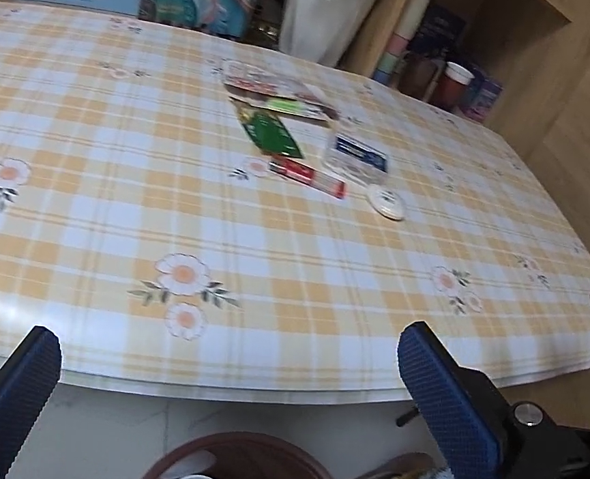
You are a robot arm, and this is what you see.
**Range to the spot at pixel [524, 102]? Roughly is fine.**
approximately 88 cm

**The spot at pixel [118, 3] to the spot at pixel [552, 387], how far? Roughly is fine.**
approximately 124 cm

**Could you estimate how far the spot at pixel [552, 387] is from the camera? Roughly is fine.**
approximately 80 cm

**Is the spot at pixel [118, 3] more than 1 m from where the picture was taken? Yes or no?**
no

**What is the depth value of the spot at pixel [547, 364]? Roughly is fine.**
approximately 41 cm

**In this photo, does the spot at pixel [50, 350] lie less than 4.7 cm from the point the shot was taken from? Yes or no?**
no

